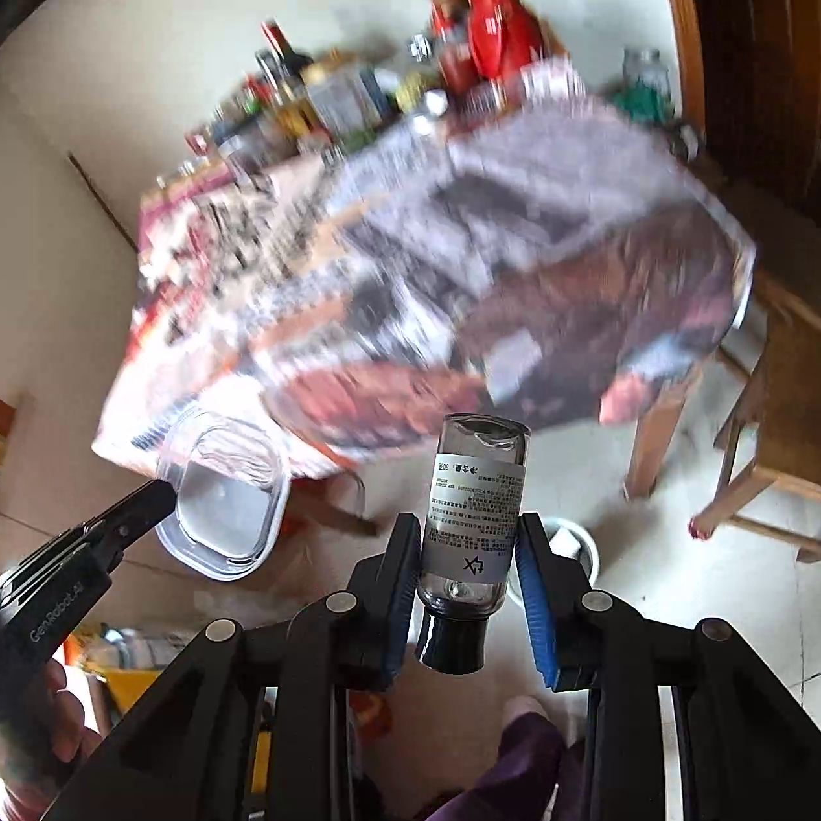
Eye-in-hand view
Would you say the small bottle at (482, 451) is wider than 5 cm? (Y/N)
N.

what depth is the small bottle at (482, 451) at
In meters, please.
0.112 m.

